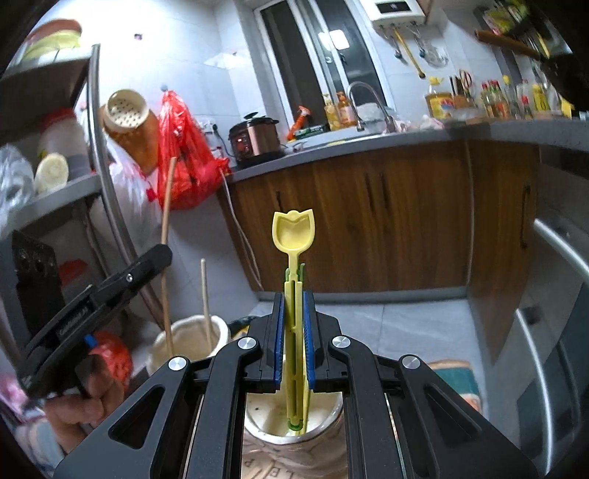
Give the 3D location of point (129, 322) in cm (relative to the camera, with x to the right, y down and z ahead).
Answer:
(-56.2, 27.0, 58.7)

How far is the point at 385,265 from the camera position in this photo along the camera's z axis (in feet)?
3.167

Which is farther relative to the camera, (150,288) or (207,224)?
(207,224)

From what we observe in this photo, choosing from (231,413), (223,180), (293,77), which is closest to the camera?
(231,413)

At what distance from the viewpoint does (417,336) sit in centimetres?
82.0

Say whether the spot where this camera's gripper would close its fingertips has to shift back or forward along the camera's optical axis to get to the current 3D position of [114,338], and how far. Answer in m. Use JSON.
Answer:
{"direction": "forward", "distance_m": 0.280}

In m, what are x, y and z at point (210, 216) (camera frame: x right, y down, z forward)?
(-0.440, -0.143, 1.118)

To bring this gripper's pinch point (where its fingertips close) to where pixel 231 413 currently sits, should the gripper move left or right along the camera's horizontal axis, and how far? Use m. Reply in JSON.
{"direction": "left", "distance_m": 0.019}

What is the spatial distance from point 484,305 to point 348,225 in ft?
2.202

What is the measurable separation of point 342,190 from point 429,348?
2.480ft

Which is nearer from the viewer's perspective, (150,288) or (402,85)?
(150,288)

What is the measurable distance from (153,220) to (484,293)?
1239 millimetres

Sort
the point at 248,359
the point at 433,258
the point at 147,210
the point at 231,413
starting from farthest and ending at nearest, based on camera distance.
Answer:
1. the point at 433,258
2. the point at 147,210
3. the point at 248,359
4. the point at 231,413

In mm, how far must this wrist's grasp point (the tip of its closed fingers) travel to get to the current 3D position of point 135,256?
467

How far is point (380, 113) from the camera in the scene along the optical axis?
3.756 feet

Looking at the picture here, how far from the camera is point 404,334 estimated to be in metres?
0.857

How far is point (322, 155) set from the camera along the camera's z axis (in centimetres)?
85.0

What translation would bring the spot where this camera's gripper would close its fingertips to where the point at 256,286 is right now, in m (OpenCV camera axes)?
(-0.229, 0.224, 1.210)

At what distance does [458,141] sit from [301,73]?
4.090 ft

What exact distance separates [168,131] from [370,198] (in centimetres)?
90.7

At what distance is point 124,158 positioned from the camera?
583 millimetres

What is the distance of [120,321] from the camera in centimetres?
57.3

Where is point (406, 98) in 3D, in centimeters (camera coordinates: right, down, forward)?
(66.8, -86.5, 103.4)

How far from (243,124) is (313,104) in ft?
2.068

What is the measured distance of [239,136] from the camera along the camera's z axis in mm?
1070

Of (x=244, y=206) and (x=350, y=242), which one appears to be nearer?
(x=350, y=242)

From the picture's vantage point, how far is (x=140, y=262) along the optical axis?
5.36 inches
